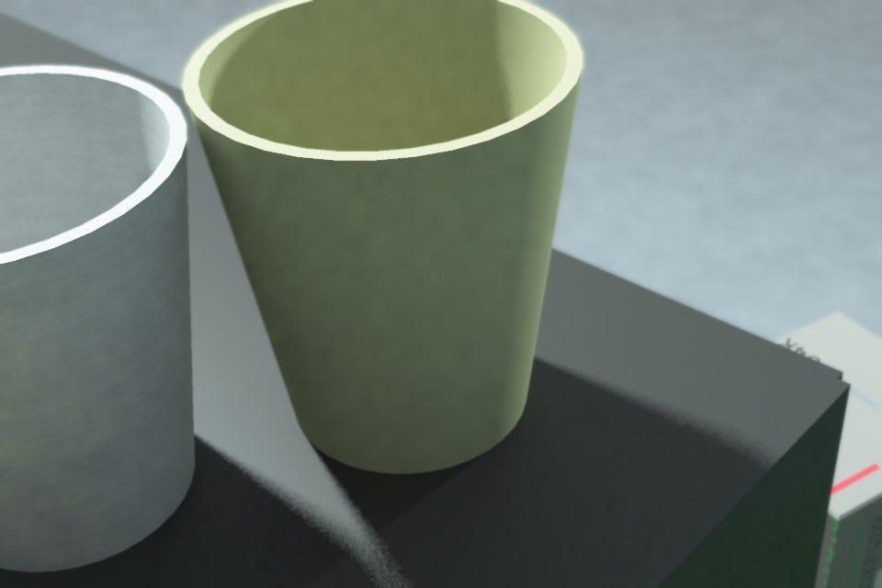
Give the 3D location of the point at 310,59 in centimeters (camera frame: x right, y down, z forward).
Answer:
(-2.9, -5.2, 28.3)

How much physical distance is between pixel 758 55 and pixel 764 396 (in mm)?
2369

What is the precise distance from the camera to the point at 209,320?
1.079ft

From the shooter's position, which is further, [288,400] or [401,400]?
[288,400]

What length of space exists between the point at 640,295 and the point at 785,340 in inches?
5.36

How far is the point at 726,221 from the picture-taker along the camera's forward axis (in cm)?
205.9

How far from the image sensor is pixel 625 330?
31.7 centimetres

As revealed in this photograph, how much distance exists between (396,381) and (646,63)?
7.757 feet

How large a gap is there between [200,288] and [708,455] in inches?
5.59

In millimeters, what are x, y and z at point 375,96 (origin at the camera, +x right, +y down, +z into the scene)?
(-15, -45, 292)

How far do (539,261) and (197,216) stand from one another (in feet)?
0.472

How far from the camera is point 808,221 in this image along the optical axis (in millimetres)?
2047

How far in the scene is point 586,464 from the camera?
279 mm

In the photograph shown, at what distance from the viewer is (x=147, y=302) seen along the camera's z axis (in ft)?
0.766

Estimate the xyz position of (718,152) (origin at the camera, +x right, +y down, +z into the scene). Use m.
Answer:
(0.485, -0.249, 2.241)

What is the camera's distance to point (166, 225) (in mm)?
231

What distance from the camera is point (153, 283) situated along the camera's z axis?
233 millimetres

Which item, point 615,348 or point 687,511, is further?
point 615,348

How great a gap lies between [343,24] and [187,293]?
72 millimetres

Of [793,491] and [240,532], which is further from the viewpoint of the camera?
[793,491]

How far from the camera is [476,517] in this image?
26.7cm
